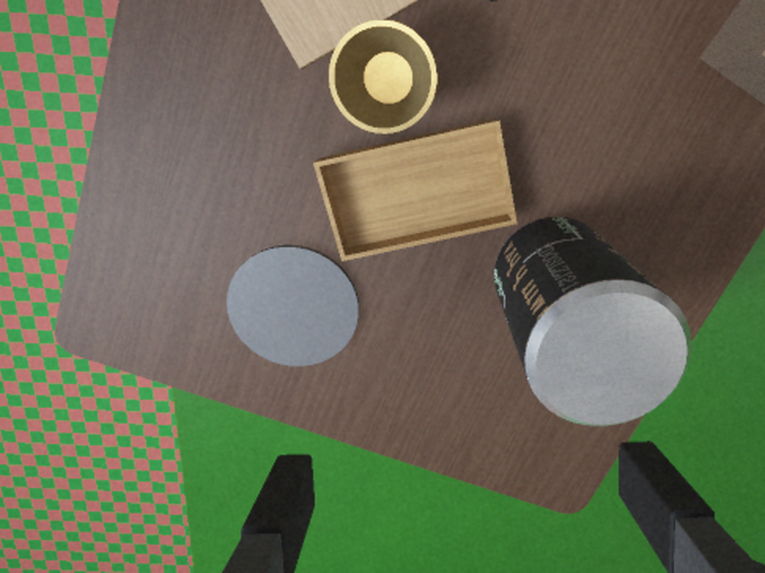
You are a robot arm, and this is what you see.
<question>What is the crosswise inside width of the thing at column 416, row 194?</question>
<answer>5.5 cm.</answer>
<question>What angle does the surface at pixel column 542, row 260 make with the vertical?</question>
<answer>0°.</answer>
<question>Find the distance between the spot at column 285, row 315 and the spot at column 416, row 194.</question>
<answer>11.8 cm.</answer>
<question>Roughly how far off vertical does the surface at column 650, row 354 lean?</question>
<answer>90°.</answer>
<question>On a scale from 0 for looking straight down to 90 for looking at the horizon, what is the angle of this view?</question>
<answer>24°.</answer>
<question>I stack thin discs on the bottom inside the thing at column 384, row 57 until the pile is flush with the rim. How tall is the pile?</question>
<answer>4.4 cm.</answer>
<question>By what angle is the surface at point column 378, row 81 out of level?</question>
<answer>0°.</answer>
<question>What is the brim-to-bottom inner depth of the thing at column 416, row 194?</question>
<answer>1.5 cm.</answer>
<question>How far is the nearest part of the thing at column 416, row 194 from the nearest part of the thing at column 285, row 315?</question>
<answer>1.0 cm.</answer>
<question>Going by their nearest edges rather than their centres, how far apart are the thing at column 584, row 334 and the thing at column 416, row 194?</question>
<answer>0.8 cm.</answer>
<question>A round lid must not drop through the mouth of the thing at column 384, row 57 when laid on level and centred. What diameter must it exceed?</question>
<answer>4.7 cm.</answer>
